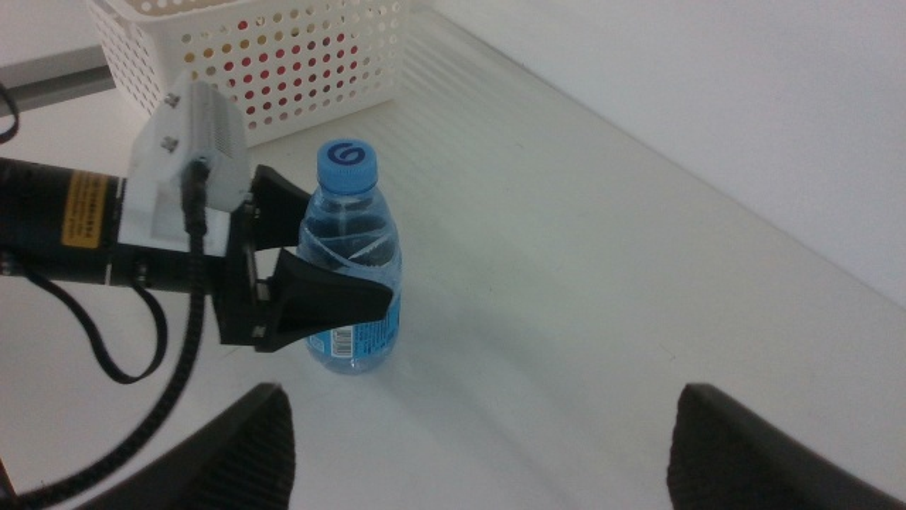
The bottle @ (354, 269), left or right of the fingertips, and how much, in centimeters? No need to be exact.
Around 6 centimeters left.
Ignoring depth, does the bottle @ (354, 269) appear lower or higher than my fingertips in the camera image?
In the camera image, the bottle @ (354, 269) appears higher than the fingertips.
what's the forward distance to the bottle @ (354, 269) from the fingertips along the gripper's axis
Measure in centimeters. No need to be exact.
Something like 23 centimeters.
